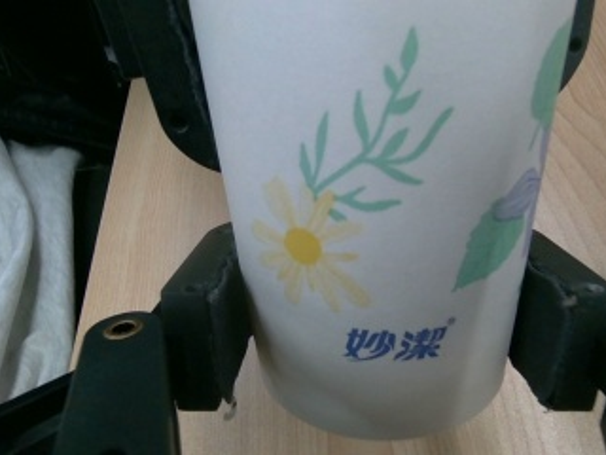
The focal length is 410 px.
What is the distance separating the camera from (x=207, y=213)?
0.215 metres

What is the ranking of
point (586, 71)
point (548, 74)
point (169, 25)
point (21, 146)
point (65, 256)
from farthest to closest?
1. point (21, 146)
2. point (65, 256)
3. point (586, 71)
4. point (169, 25)
5. point (548, 74)

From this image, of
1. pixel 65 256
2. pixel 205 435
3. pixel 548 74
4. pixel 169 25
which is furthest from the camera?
pixel 65 256

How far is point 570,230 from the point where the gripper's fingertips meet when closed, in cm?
10.5

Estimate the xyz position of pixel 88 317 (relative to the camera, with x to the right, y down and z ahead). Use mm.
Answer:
(-101, 43, 203)

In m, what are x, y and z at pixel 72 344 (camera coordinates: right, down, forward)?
(-0.112, 0.057, 0.211)

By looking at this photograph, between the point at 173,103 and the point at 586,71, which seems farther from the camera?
the point at 586,71

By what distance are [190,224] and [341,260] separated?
166mm

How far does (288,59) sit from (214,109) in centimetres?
1.8

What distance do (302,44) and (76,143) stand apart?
319 mm

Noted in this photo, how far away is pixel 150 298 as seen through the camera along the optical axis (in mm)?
199

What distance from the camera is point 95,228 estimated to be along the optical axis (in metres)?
0.281

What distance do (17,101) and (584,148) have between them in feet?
1.127

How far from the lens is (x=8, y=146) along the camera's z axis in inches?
11.53

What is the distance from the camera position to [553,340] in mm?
68

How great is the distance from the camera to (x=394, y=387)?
71 millimetres

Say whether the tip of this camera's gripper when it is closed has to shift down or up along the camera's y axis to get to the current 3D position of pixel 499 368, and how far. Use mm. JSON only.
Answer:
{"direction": "down", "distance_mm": 22}

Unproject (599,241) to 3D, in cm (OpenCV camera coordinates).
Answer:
(11.9, 0.6, 15.5)

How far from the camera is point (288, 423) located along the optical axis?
0.510 feet

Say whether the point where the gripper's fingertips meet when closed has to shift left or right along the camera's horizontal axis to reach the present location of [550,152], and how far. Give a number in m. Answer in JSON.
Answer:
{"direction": "right", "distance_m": 0.096}

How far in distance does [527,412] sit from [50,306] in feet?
0.735

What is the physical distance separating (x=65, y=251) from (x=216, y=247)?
0.193 meters

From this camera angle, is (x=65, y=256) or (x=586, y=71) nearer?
(x=586, y=71)

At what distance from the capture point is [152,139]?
25.4 cm

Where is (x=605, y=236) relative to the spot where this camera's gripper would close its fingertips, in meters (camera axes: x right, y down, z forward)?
(0.104, -0.003, 0.044)

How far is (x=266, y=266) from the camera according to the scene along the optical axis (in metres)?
0.069
